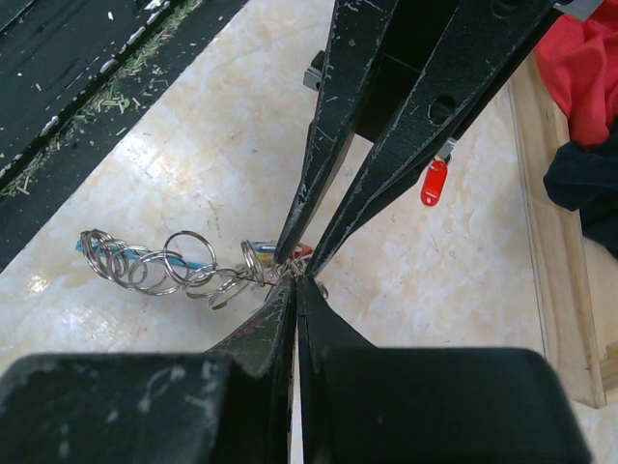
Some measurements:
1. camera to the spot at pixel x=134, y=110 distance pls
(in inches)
about 12 inches
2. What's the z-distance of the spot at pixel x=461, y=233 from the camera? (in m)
about 0.40 meters
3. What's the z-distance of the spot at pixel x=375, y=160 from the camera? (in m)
about 0.13 meters
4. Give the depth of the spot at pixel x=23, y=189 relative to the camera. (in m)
about 0.29 meters
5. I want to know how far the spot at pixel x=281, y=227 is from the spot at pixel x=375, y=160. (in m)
about 0.21 meters
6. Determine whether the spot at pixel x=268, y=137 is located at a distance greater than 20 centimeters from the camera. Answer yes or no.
yes
